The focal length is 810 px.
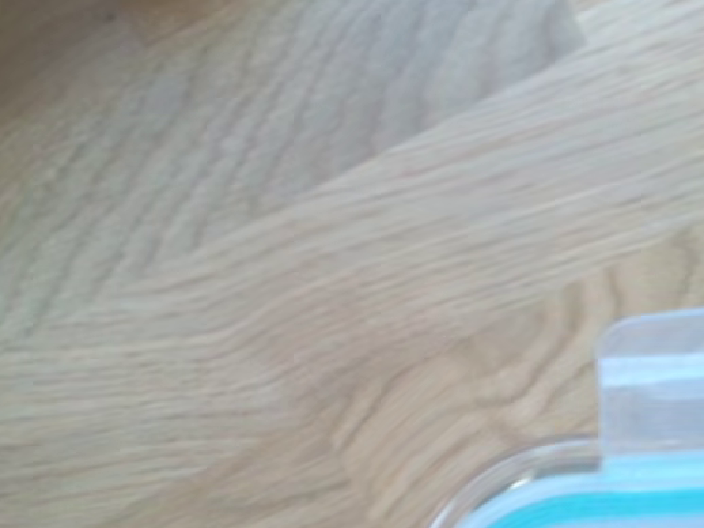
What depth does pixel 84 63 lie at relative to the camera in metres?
0.218

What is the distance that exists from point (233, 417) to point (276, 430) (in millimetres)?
12

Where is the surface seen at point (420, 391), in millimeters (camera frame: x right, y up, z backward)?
(18, -33, -208)

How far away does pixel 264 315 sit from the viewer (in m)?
0.213

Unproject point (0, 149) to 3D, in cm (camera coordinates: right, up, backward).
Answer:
(-9.2, 3.0, -22.1)

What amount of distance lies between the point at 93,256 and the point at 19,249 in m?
0.020

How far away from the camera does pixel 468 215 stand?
0.206m

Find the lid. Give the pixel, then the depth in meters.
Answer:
[665, 497], 0.200 meters

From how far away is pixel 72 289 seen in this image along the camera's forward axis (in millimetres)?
219

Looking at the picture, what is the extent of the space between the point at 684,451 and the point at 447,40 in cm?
11.8

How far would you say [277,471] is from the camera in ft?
0.697

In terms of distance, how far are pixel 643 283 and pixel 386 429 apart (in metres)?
0.074

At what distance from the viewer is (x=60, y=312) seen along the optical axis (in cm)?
21.9

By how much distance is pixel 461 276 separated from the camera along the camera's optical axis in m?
0.206

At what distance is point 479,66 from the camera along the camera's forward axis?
205mm
